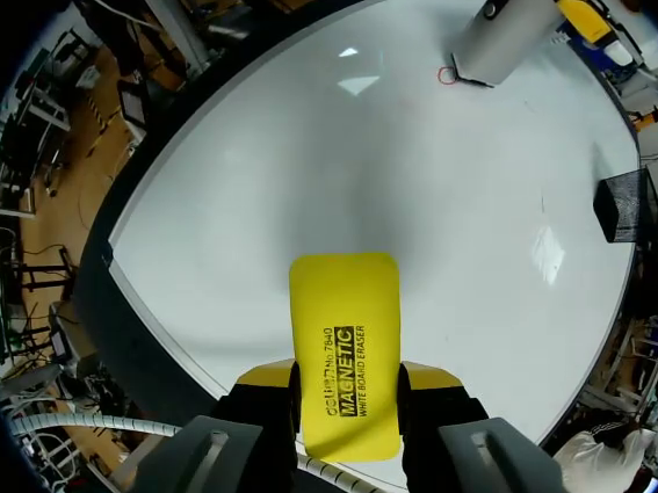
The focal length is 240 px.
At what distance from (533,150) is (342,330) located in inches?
10.51

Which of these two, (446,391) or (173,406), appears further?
(173,406)

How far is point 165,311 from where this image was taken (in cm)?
18.0

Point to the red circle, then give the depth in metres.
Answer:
(446, 77), 0.185 metres

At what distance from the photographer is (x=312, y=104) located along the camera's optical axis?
185mm

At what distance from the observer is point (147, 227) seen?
185mm

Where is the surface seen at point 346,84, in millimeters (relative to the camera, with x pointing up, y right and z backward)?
(147, 12, -186)

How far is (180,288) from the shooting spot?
18.1 centimetres

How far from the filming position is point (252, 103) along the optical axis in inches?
7.38

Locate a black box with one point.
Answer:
(626, 204)

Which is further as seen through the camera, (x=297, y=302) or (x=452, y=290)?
(x=452, y=290)

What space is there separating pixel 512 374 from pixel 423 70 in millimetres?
321

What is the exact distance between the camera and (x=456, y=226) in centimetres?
17.7

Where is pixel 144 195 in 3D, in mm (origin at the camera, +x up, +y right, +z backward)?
(52, -182, -187)

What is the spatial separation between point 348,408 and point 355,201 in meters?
0.14

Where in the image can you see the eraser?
(345, 353)

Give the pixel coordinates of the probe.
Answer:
[505, 31]

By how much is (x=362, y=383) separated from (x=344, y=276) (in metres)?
0.04

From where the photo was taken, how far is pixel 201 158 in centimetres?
18.6

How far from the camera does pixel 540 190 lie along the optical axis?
0.18 meters

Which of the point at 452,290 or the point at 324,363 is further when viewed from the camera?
the point at 452,290
